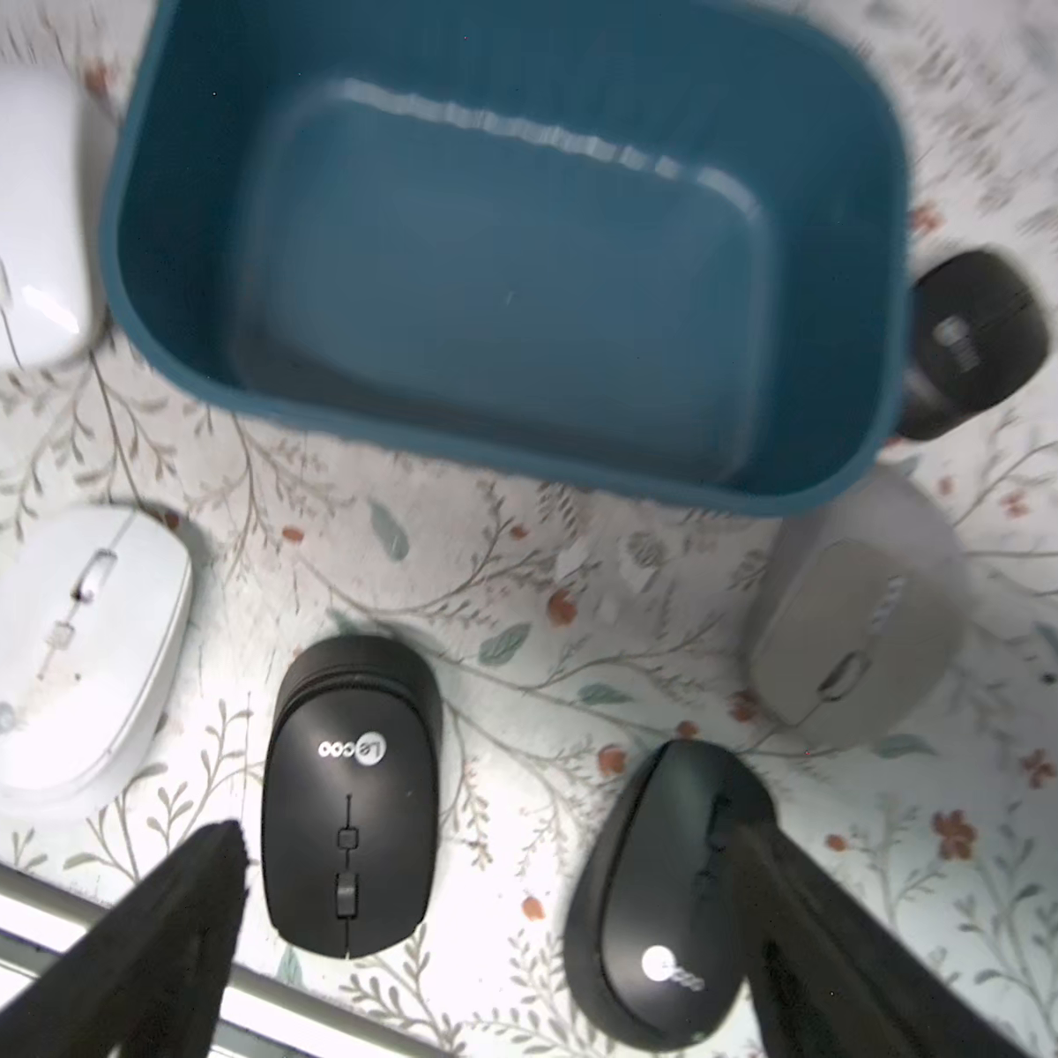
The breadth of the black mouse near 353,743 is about 2.2 inches.
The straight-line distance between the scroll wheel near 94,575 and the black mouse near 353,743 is 3.9 inches.
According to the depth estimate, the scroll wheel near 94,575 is 7.7 inches from the camera.
